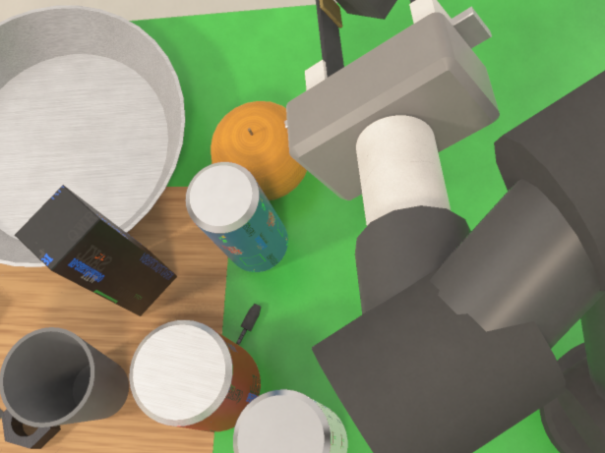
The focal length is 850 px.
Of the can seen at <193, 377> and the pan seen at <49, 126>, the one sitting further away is the pan.
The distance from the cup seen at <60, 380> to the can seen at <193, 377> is 159 millimeters.
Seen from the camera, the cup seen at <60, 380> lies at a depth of 699 millimeters.
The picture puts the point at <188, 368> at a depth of 599 millimeters.
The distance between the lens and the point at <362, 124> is 453 millimeters.
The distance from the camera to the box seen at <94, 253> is 592 millimeters.
